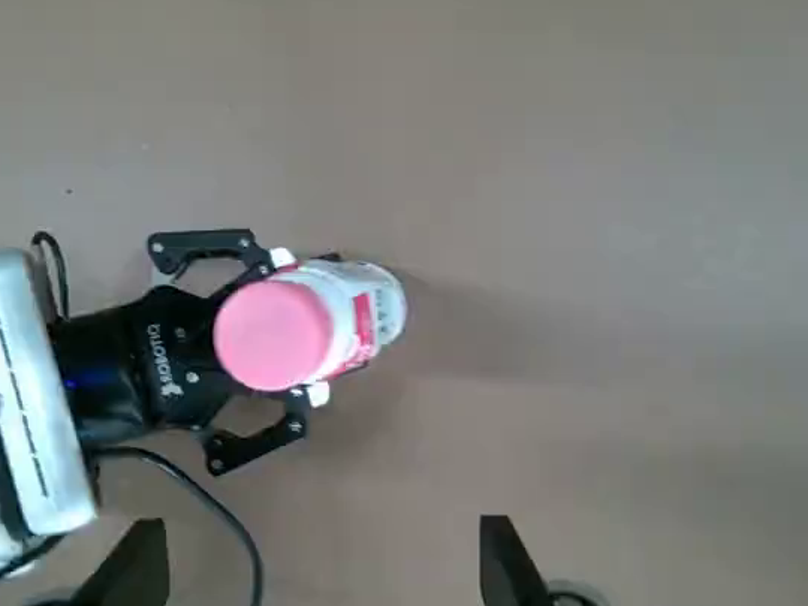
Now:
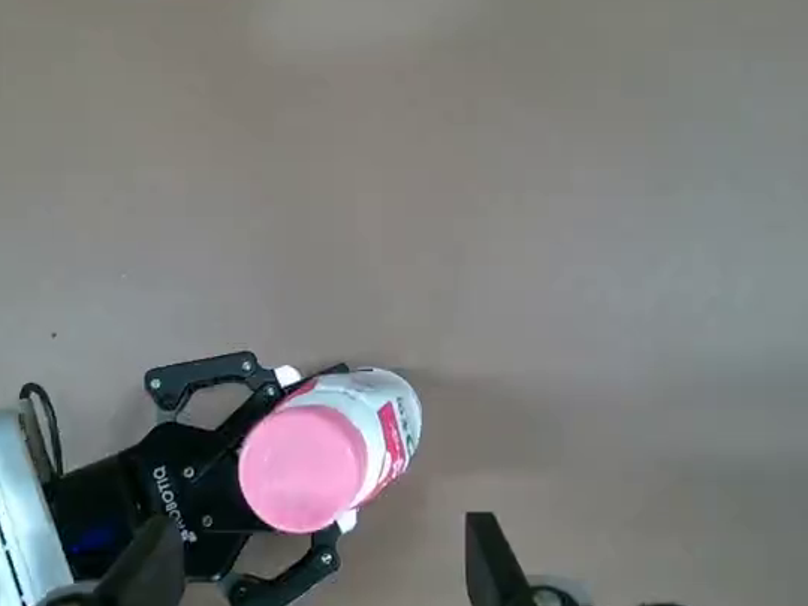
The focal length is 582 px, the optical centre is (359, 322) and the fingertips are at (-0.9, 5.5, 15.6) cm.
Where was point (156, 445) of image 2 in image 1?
[153, 304]
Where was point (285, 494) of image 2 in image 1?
[252, 355]
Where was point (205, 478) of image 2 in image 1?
[194, 340]
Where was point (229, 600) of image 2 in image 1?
[205, 449]
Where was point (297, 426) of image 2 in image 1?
[271, 297]
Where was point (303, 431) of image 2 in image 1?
[275, 302]
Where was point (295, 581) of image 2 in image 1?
[265, 440]
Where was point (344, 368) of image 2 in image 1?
[336, 258]
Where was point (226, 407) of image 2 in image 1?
[221, 279]
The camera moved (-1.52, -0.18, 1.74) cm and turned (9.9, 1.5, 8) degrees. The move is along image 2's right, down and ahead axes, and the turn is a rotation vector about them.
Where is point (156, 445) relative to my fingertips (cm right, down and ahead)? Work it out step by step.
Match in image 1: (153, 304)
Lens distortion: small
With the camera's turn undone = (153, 304) rotated by (-9.9, -1.5, -8) degrees = (139, 436)
Parallax in x = 139 − 156 = -17 px
Pixels from centre = 139 − 359 = -220 px
Depth = (focal length × move right − pixels from centre × move ahead) ÷ parallax = (582 × (-1.52) − (-220) × 1.74) ÷ (-17) = (-884.64 − (-382.8)) ÷ (-17) = -501.84 ÷ (-17) = 29.5 cm
Right of the camera = (x − centre x) × depth ÷ focal length = (156 − 359) × 29.5 ÷ 582 = -10.3 cm
Down from the camera = (y − centre y) × depth ÷ focal length = (445 − 322) × 29.5 ÷ 582 = 6.2 cm
From the fingertips = (right, down, depth) − fingertips = (-10.3, 6.2, 29.5) − (-0.9, 5.5, 15.6) = (-9.4, 0.7, 13.9) cm
Is that point where the fingertips would close? no
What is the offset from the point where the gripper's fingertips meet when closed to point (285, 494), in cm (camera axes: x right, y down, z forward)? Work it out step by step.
Match in image 1: (252, 355)
Lens distortion: small
With the camera's turn undone = (252, 355) rotated by (-9.9, -1.5, -8) degrees = (246, 474)
Parallax in x = 246 − 285 = -39 px
Pixels from centre = 246 − 359 = -113 px
Depth = (focal length × move right − pixels from centre × move ahead) ÷ parallax = (582 × (-1.52) − (-113) × 1.74) ÷ (-39) = (-884.64 − (-196.62)) ÷ (-39) = -688.02 ÷ (-39) = 17.6 cm
Right of the camera = (x − centre x) × depth ÷ focal length = (285 − 359) × 17.6 ÷ 582 = -2.2 cm
Down from the camera = (y − centre y) × depth ÷ focal length = (494 − 322) × 17.6 ÷ 582 = 5.2 cm
From the fingertips = (right, down, depth) − fingertips = (-2.2, 5.2, 17.6) − (-0.9, 5.5, 15.6) = (-1.3, -0.3, 2.0) cm
Is that point where the fingertips would close? no
